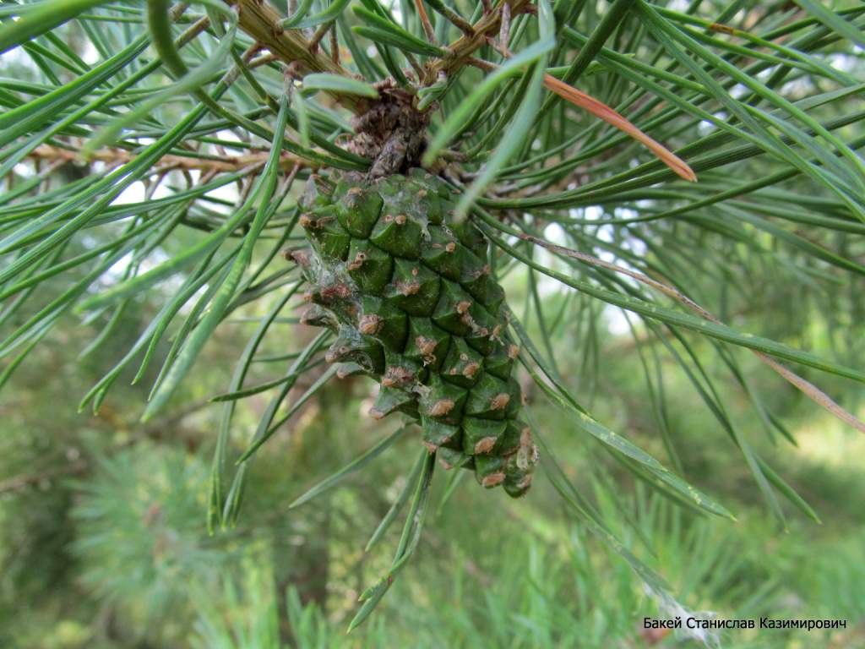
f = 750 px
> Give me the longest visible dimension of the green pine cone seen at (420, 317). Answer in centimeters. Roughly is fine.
5cm.
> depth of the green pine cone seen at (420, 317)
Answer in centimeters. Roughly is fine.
9cm.
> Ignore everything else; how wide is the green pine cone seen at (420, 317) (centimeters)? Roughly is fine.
2cm.
